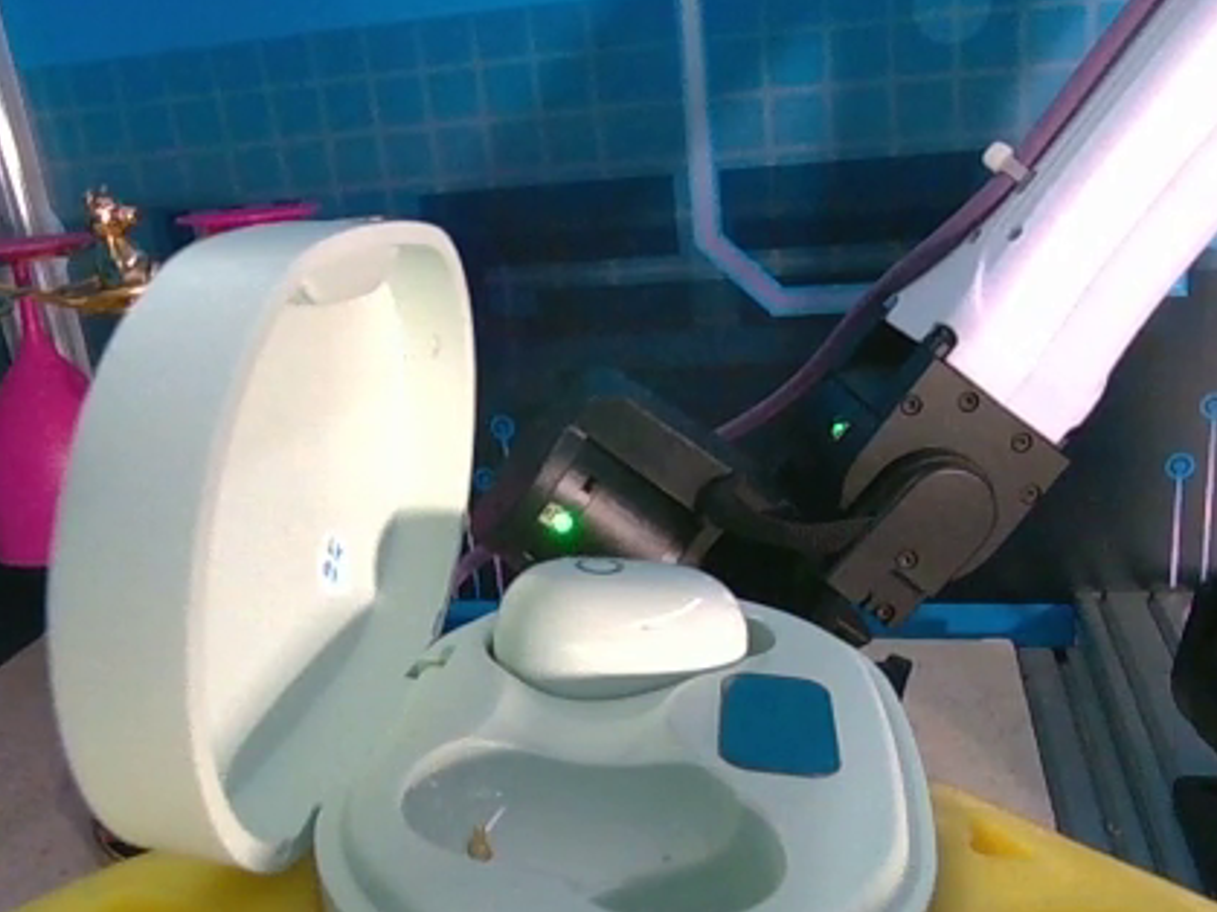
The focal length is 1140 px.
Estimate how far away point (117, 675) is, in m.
0.057
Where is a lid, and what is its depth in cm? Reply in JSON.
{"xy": [268, 483], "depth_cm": 7.8}
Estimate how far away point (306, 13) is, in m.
0.739
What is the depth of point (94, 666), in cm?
5.7
